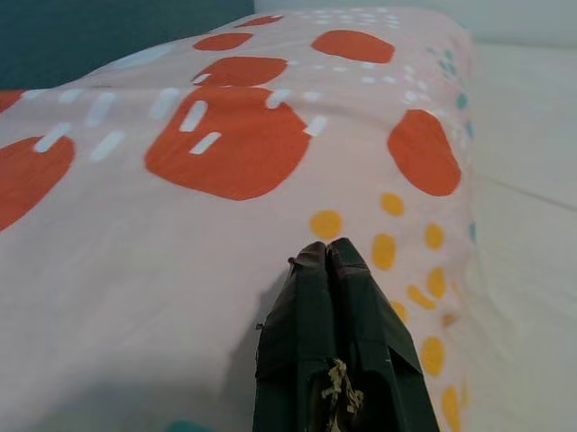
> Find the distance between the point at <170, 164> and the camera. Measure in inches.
5.8 in
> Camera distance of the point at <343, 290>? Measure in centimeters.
7.8 cm
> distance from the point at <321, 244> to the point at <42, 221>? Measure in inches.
3.8 in
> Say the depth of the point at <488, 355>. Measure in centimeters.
21.6 cm
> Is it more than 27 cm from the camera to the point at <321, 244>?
no
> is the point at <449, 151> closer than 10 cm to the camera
no
